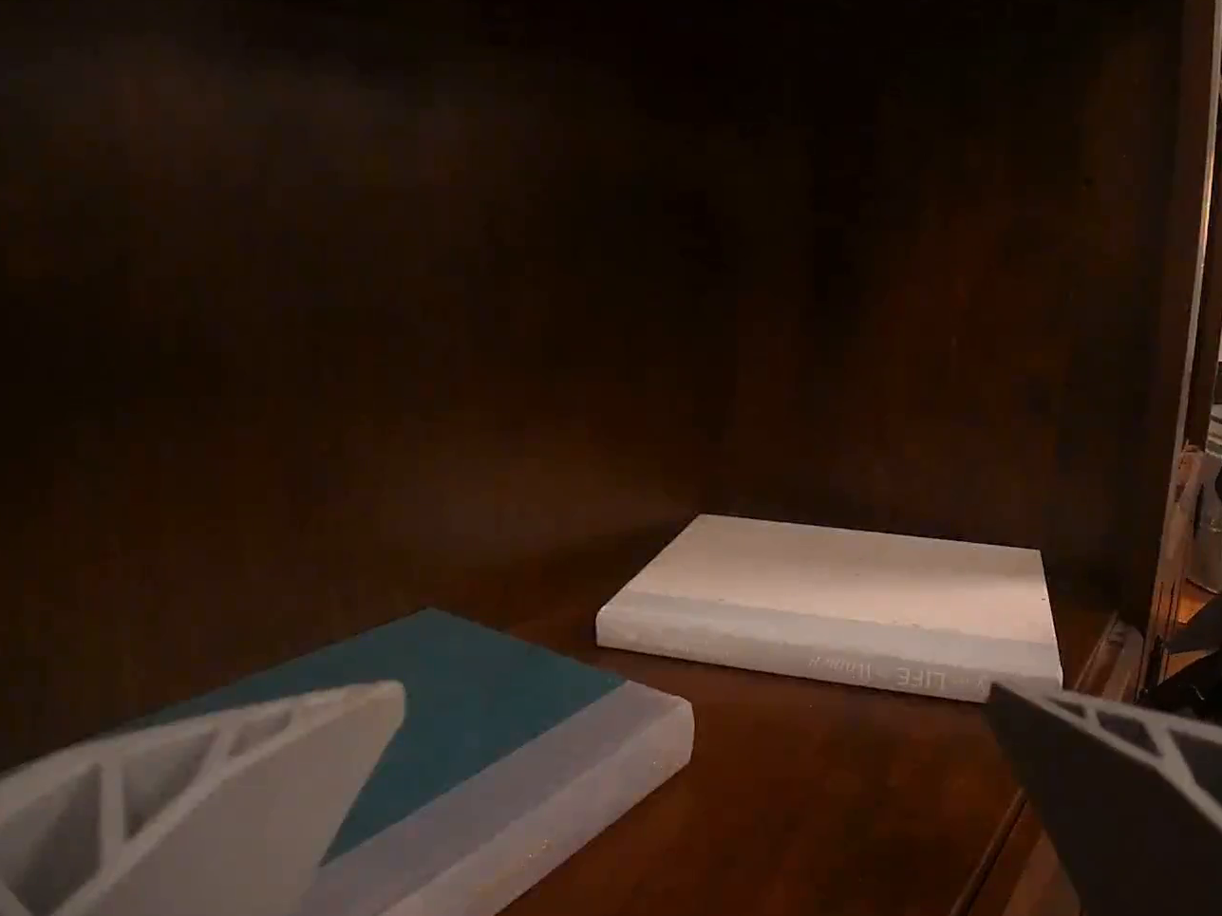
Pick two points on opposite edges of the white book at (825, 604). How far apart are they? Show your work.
Actual size ~ 23.7 cm
Edges: (629, 583), (1055, 630)
Apparent size = sqrt((1055 - 629)**2 + (630 - 583)**2) = 429 px
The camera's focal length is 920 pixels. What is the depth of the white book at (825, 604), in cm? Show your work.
Distance from the camera = focal length * actual size / apparent size = 920 * 23.7 / 429 = 50.8 cm
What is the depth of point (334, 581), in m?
0.418
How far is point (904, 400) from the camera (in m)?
0.643
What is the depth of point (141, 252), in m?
0.321
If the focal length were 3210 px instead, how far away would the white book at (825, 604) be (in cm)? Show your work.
Distance from the camera = focal length * actual size / apparent size = 3210 * 23.7 / 429 = 177.3 cm
